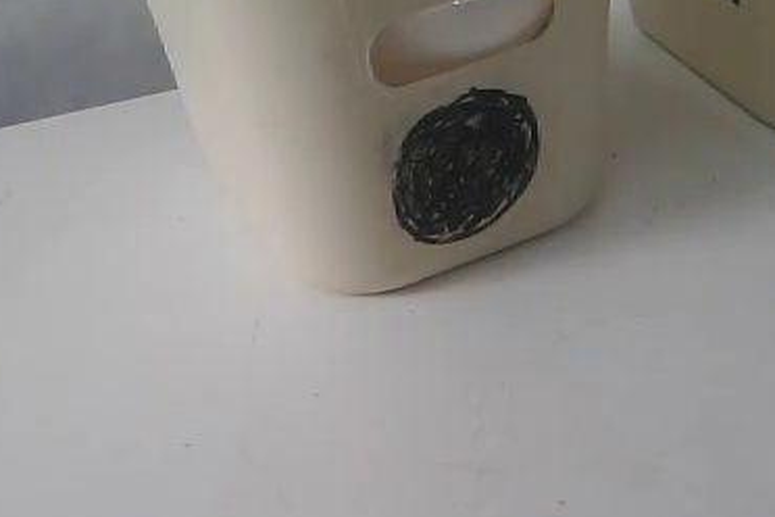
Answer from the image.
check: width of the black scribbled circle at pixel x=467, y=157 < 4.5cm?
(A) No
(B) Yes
A
